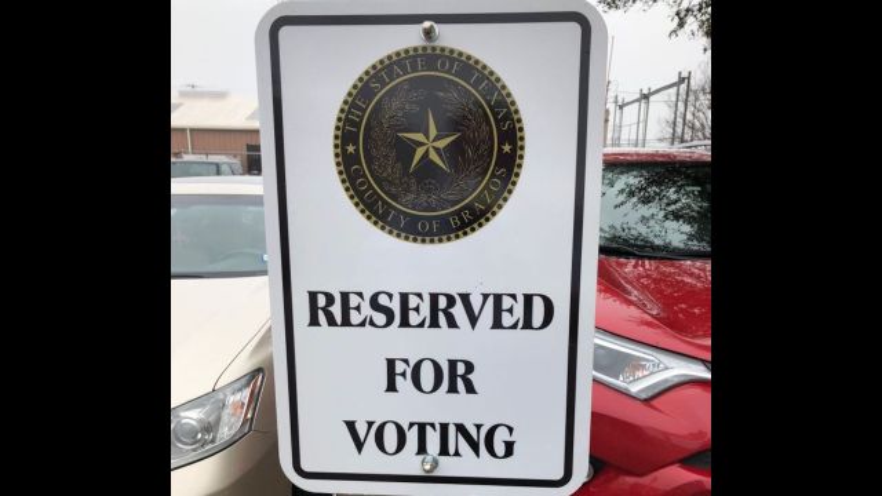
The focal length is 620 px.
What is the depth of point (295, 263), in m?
1.892
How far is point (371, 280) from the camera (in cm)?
188.3
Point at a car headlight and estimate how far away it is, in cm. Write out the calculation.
Position in the image: (642, 367)
Edges: (594, 357), (710, 379)
Size in the image = sqrt((710 - 594)**2 + (379 - 357)**2) = 118 px
Physical size ~ 49.2 cm
Distance = focal length * physical size / size in the image = 620 * 49.2 / 118 = 258.5 cm
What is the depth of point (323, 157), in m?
1.832
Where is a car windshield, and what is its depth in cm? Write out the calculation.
Position in the image: (656, 210)
Edges: (601, 210), (710, 210)
Size in the image = 710 - 601 = 109 px
Physical size ~ 68.7 cm
Distance = focal length * physical size / size in the image = 620 * 68.7 / 109 = 390.8 cm
